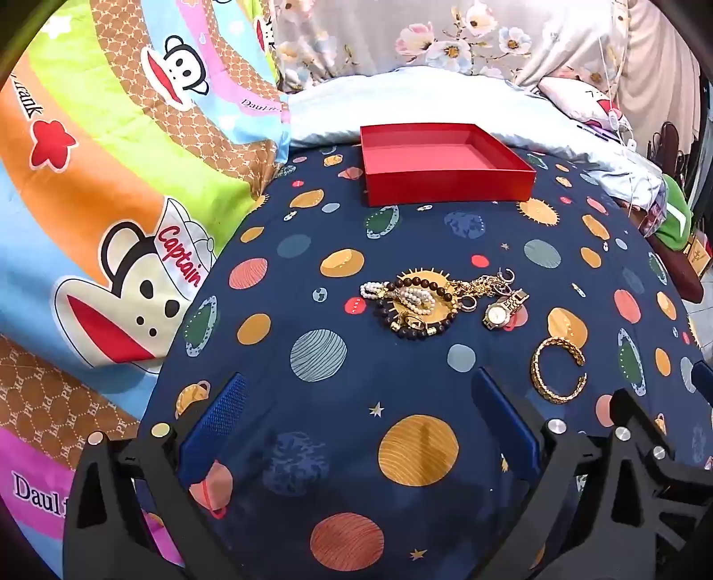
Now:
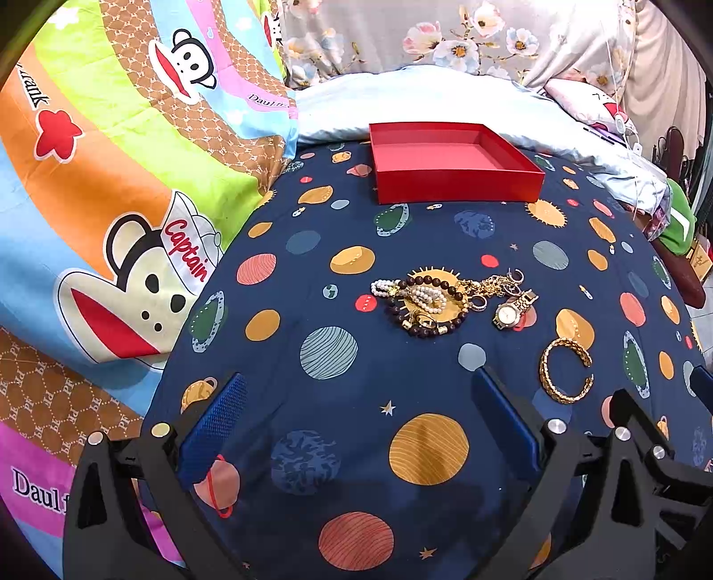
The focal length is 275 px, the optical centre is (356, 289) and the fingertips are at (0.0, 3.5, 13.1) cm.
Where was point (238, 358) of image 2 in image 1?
[230, 361]
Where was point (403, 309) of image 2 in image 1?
[392, 310]
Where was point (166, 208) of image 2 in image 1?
[159, 215]
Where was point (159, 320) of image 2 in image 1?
[154, 325]
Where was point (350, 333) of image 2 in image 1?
[339, 335]
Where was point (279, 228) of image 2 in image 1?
[271, 232]
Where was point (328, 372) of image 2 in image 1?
[318, 375]
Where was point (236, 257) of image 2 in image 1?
[228, 262]
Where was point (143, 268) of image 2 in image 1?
[138, 274]
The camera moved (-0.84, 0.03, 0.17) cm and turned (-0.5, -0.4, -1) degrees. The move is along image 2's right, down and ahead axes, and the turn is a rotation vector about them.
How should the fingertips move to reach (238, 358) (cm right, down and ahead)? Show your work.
In image 1: (230, 361)
Lens distortion: too large to triangulate
Depth by eye ≈ 21.8 cm
Right of the camera ≈ -10.3 cm
Down from the camera ≈ 6.0 cm
From the fingertips = (right, down, depth) - fingertips = (-10.3, 6.0, 21.8) - (0.0, 3.5, 13.1) = (-10.3, 2.5, 8.7) cm
If I closed now, would that point be between the fingertips? no
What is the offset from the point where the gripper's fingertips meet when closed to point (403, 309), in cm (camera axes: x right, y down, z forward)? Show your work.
In image 1: (392, 310)
Lens distortion: small
Without the rotation = (392, 310) rotated by (0.5, 0.4, 1) degrees = (394, 308)
Shift in x = 394 - 403 = -9 px, too small to triangulate
Depth by eye ≈ 23.8 cm
Right of the camera = (x - centre x) × depth / focal length = (403 - 356) × 23.8 / 275 = 4.1 cm
Down from the camera = (y - centre y) × depth / focal length = (309 - 289) × 23.8 / 275 = 1.7 cm
From the fingertips = (right, down, depth) - fingertips = (4.1, 1.7, 23.8) - (0.0, 3.5, 13.1) = (4.1, -1.8, 10.7) cm
If I closed now, would that point be between the fingertips? no
